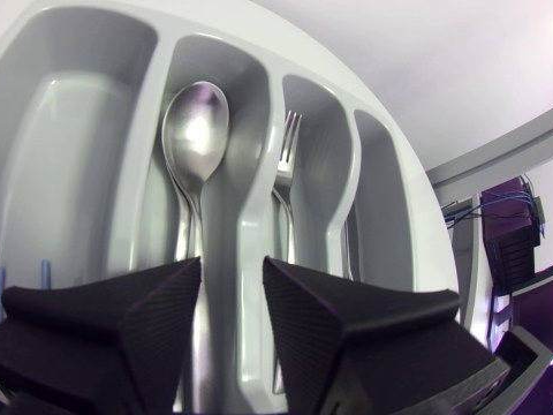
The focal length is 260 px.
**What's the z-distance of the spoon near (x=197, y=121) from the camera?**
It's 138mm away.

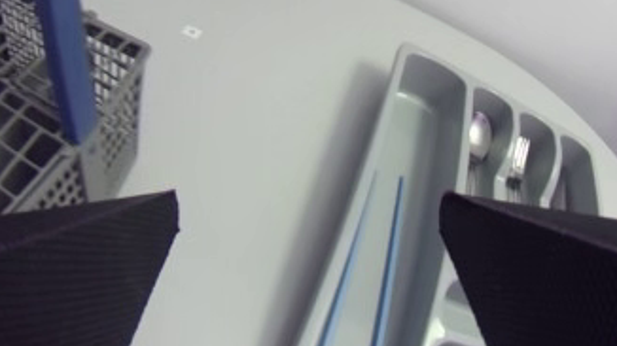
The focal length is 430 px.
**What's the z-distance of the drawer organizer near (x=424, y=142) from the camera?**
It's 445mm away.

